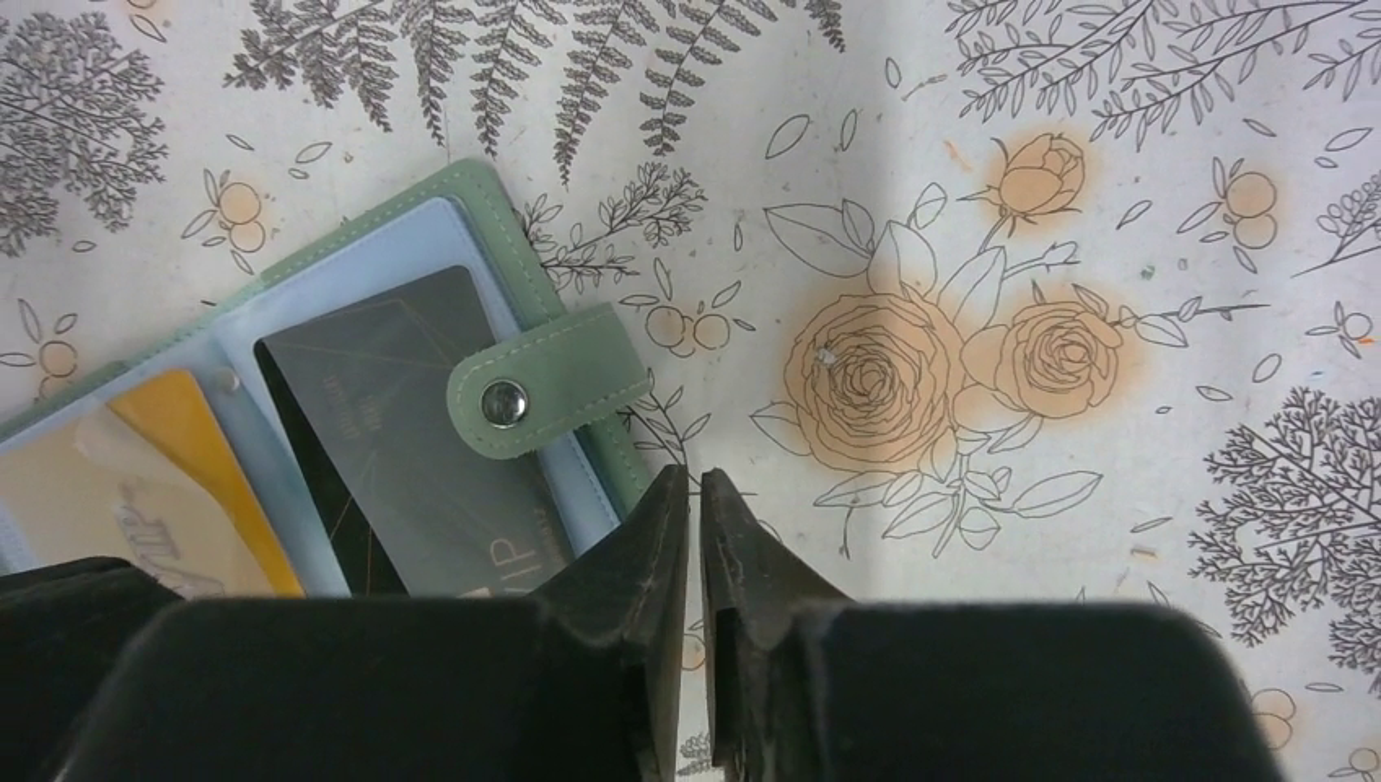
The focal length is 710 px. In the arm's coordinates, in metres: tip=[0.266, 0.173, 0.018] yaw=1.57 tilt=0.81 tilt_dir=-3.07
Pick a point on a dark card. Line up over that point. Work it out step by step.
Dark card: at (438, 514)
Where the gripper would land: (699, 473)
Offset right in the image: about -0.058 m
Offset up in the image: about -0.008 m
Image right, in the arm's axes = (cos(yaw), sin(yaw)) = (cos(1.57), sin(1.57)) = (0.001, 1.000)
Image up, in the arm's axes = (-sin(yaw), cos(yaw)) = (-1.000, 0.001)
Move = offset right * image right + offset up * image up = -0.058 * (0.001, 1.000) + (-0.008) * (-1.000, 0.001) = (0.008, -0.058) m
Goal = tip + move = (0.266, 0.173) + (0.008, -0.058) = (0.274, 0.115) m
Distance to move = sqrt(0.008^2 + (-0.058)^2) = 0.059 m
Lined up before the move (within 0.02 m)? 0.059 >= 0.02, so no
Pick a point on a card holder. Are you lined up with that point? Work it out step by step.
Card holder: at (562, 357)
Where the gripper would land: (699, 473)
Offset right in the image: about -0.026 m
Offset up in the image: about 0.027 m
Image right, in the arm's axes = (cos(yaw), sin(yaw)) = (cos(1.57), sin(1.57)) = (0.001, 1.000)
Image up, in the arm's axes = (-sin(yaw), cos(yaw)) = (-1.000, 0.001)
Move = offset right * image right + offset up * image up = -0.026 * (0.001, 1.000) + 0.027 * (-1.000, 0.001) = (-0.027, -0.026) m
Goal = tip + move = (0.266, 0.173) + (-0.027, -0.026) = (0.239, 0.147) m
Distance to move = sqrt((-0.027)^2 + (-0.026)^2) = 0.037 m
Lined up (within 0.02 m)? 0.037 >= 0.02, so no
